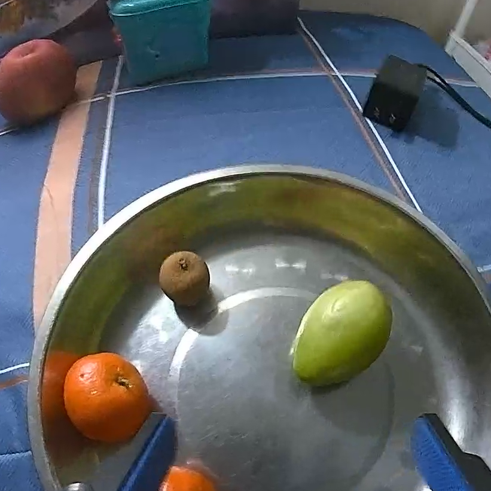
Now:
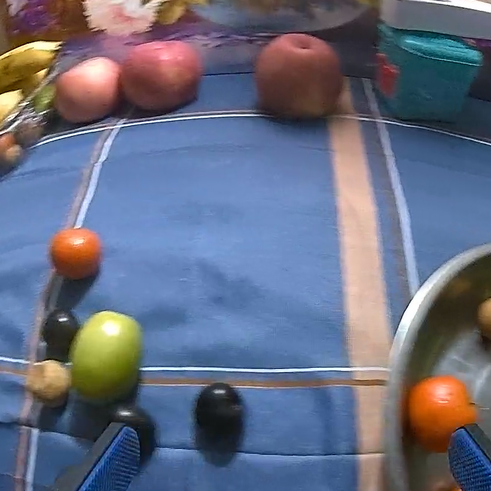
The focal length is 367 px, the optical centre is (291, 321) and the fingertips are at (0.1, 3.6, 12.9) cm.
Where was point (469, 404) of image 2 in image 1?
[114, 382]
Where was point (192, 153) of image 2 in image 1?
out of view
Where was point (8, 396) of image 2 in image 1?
out of view
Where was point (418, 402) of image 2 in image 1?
[66, 388]
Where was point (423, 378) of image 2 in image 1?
[77, 360]
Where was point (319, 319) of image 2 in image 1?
[15, 318]
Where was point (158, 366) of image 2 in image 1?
out of view
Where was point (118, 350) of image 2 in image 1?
out of view
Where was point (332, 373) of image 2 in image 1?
[24, 369]
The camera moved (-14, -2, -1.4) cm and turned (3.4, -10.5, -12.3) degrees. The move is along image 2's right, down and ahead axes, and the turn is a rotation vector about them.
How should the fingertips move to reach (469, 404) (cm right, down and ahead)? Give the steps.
In image 1: (114, 382)
Lens distortion: too large to triangulate
Depth ≈ 16.2 cm
Right of the camera ≈ 8.8 cm
Down from the camera ≈ 4.1 cm
Offset = (right, down, depth) - fingertips = (8.8, 4.1, 16.2) - (0.1, 3.6, 12.9) = (8.7, 0.5, 3.3) cm
If I closed now, would that point be between the fingertips? no
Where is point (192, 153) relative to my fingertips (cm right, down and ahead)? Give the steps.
In image 1: out of view, so can't triangulate
Depth ≈ 26.2 cm
Right of the camera ≈ -7.8 cm
Down from the camera ≈ -13.3 cm
Offset = (right, down, depth) - fingertips = (-7.8, -13.3, 26.2) - (0.1, 3.6, 12.9) = (-7.9, -16.9, 13.3) cm
If I closed now, would that point be between the fingertips? no
